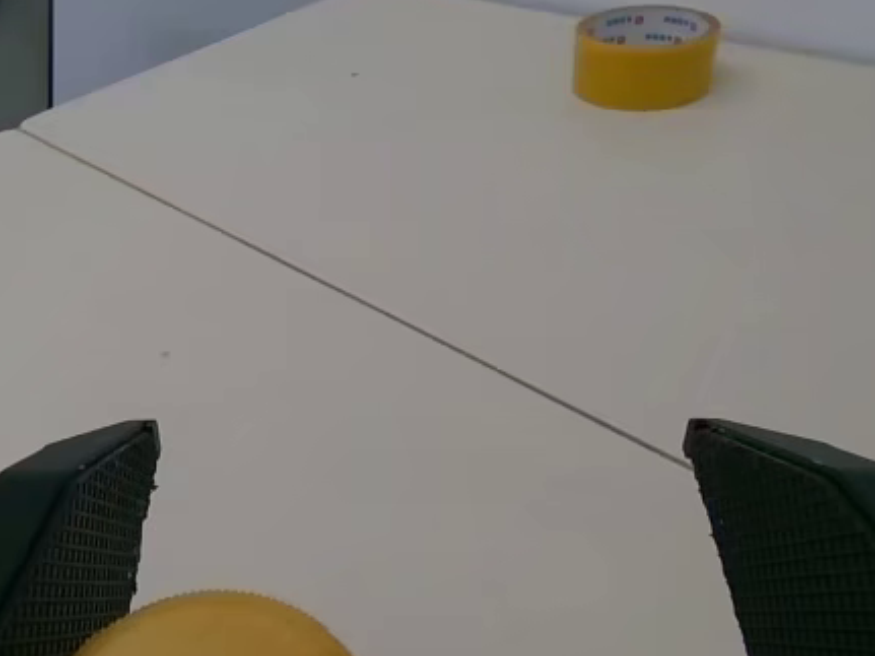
Imagine arms parked at each side of the frame. Which arm, left or right, would need to stretch more to reach the yellow tape roll?
A) left
B) right
Answer: A
If you covered the left half of this photo with your hand, would most of the yellow tape roll still be visible?
A) yes
B) no
Answer: A
